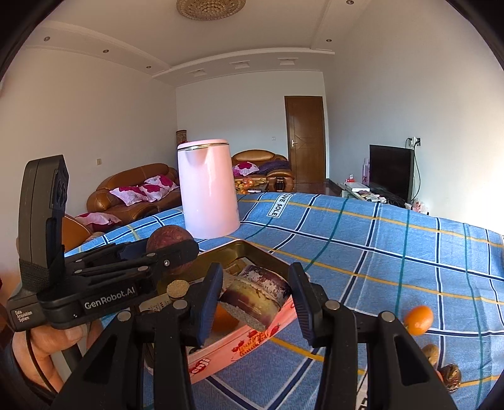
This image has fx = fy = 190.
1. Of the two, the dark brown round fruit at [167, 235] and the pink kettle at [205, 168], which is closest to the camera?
The dark brown round fruit.
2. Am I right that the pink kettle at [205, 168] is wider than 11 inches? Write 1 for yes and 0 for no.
0
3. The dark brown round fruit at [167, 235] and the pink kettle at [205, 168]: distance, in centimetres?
25.1 centimetres.
